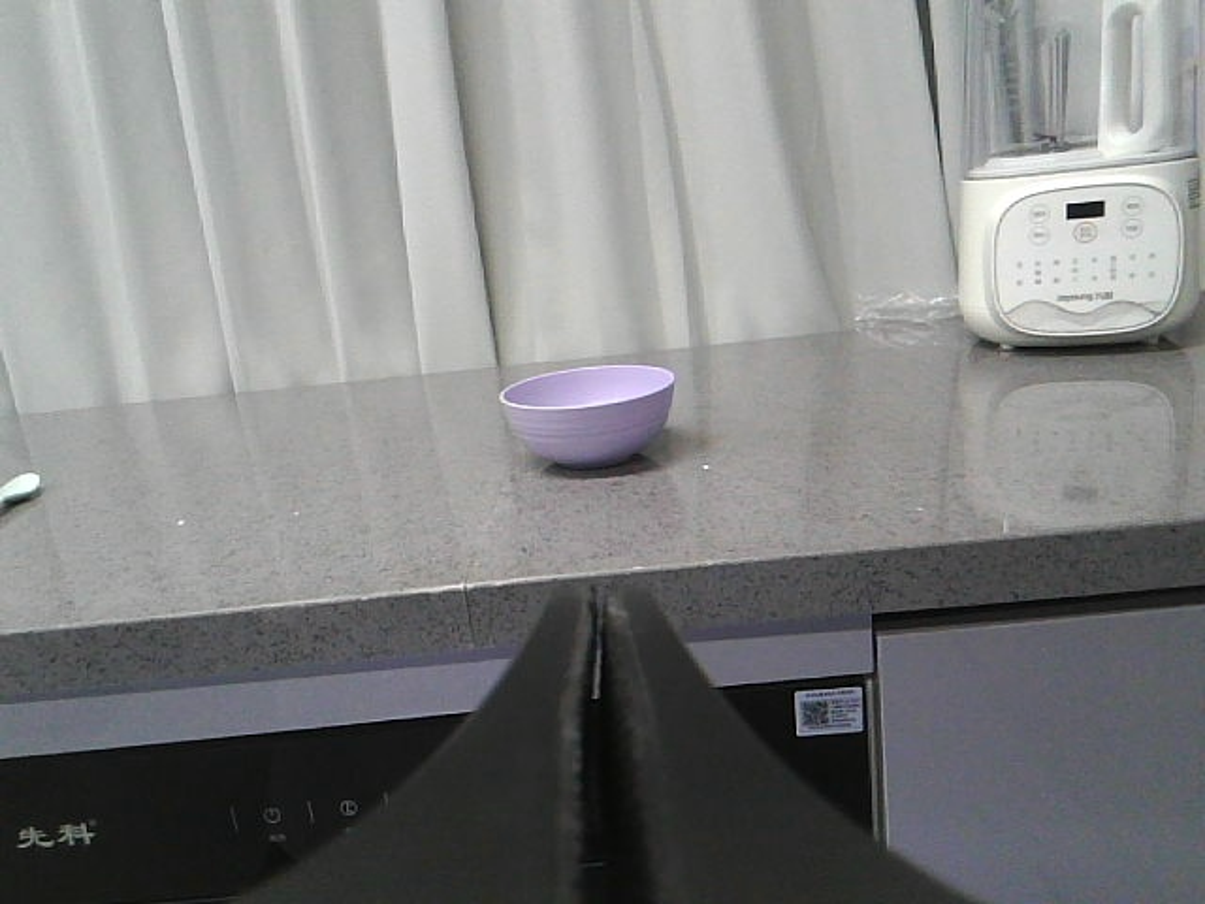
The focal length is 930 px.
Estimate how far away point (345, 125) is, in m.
1.08
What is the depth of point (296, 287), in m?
1.14
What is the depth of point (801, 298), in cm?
112.6
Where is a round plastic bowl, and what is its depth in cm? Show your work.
Position in the image: (584, 415)
Endpoints: (512, 425), (669, 409)
Apparent size = √((669 − 512)² + (425 − 409)²) = 158 px
Actual size ≈ 11.6 cm
Depth = focal length × actual size ÷ apparent size = 930 × 11.6 ÷ 158 = 68.3 cm
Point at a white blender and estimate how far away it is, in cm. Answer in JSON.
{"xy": [1081, 187], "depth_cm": 82.9}
